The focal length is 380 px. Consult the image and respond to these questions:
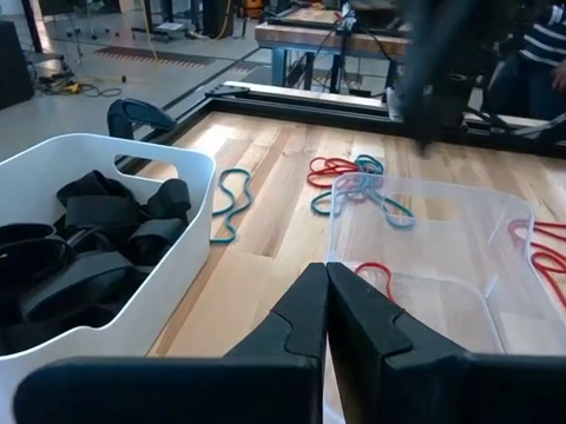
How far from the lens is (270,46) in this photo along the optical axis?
5.015 feet

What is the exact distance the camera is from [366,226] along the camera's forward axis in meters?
0.366

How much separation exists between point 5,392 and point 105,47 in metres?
4.923

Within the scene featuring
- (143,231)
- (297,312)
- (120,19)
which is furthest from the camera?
(120,19)

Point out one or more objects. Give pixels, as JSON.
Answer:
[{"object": "teal band", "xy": [230, 194]}]

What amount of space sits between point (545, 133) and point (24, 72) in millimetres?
3626

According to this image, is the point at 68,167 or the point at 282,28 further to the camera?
the point at 282,28

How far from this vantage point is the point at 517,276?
0.317 metres

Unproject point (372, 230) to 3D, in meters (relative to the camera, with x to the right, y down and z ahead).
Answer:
(0.085, 0.017, 0.363)

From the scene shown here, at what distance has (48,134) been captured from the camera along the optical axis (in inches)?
101.29

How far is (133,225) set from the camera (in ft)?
0.858

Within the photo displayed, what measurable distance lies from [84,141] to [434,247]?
1.025 feet

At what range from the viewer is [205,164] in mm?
292

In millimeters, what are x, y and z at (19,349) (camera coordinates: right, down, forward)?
(-128, 67, 187)

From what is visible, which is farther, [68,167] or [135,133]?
[135,133]

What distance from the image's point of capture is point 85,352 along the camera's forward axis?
0.554 ft

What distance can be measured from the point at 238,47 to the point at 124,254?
5090 mm

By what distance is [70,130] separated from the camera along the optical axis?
2646 mm
